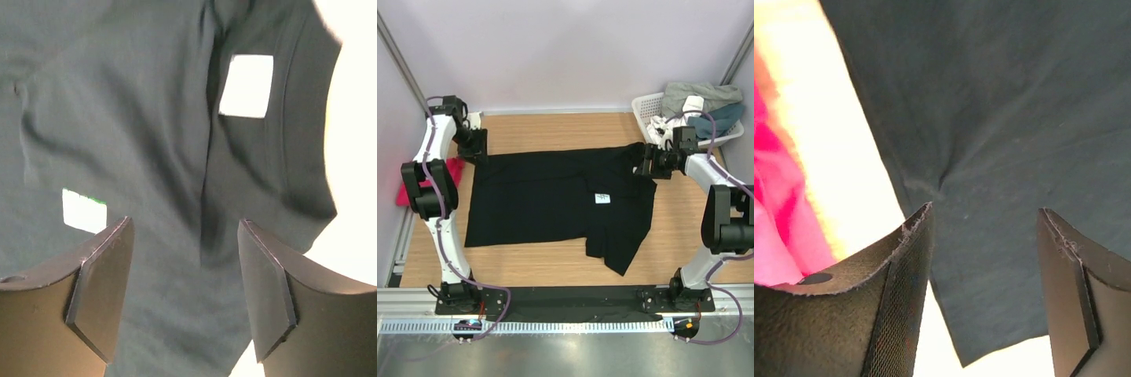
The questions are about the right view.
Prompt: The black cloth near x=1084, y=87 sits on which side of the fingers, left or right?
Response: Right.

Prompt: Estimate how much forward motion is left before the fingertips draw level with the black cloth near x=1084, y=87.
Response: 9.7 cm.

